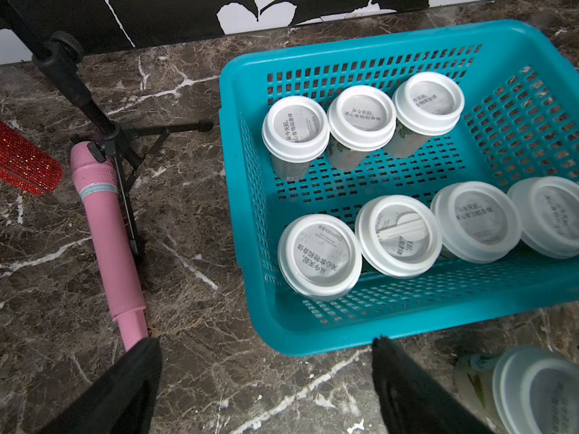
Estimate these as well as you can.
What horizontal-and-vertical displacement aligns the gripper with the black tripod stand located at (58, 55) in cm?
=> left 15.4, up 10.3
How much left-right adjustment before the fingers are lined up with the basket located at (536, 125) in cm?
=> right 29.4
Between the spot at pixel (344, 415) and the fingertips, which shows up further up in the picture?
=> the fingertips
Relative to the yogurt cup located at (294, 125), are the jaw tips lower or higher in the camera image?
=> lower
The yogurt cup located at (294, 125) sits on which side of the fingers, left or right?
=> right
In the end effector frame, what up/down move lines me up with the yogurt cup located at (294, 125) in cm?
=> up 4.7
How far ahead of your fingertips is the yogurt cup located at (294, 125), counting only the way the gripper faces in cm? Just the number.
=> 20.7
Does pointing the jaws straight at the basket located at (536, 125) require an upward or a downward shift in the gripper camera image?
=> up
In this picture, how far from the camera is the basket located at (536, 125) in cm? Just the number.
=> 26.4
